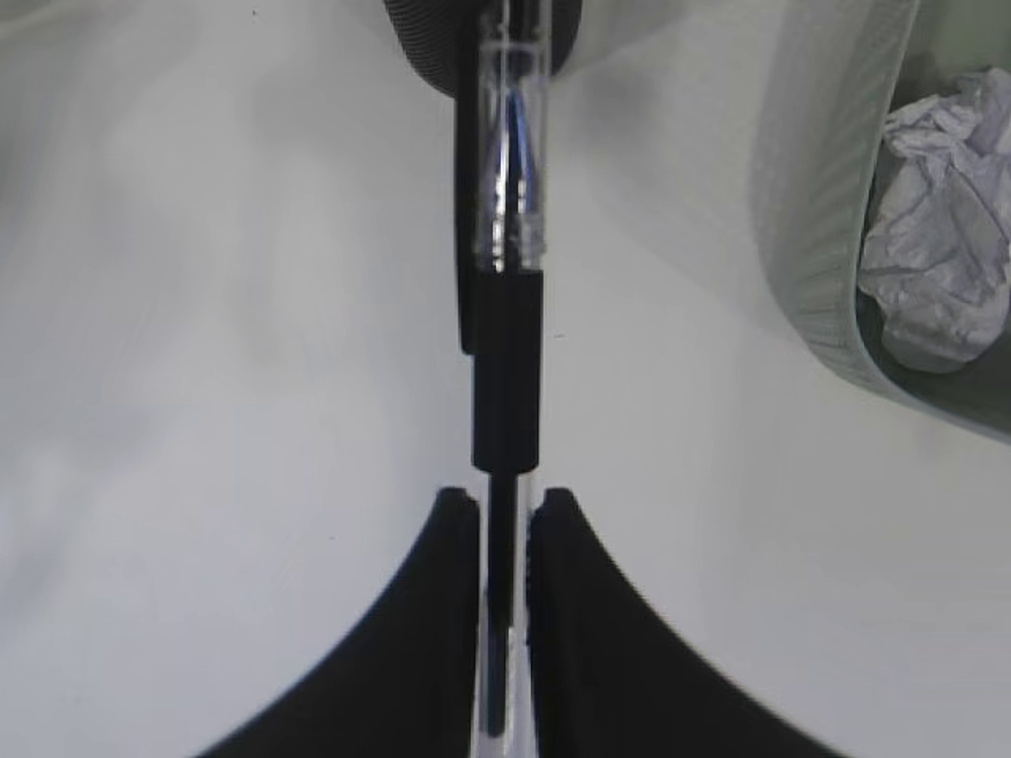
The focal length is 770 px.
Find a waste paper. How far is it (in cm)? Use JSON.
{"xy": [948, 221], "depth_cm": 28.1}
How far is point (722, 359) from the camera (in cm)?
32.7
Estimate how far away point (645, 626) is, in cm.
8.0
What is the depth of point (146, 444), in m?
0.337
